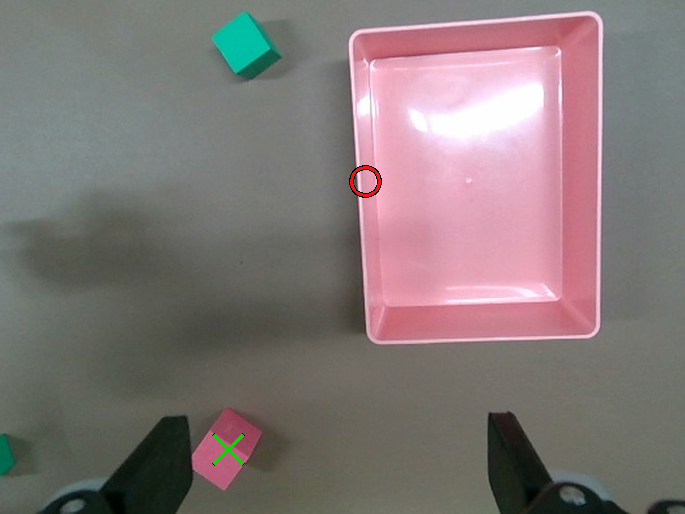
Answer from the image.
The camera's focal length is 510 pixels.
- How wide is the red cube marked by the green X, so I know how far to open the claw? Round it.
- about 6 cm
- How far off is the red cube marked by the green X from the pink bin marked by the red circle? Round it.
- about 37 cm
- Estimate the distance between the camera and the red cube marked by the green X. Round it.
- about 62 cm
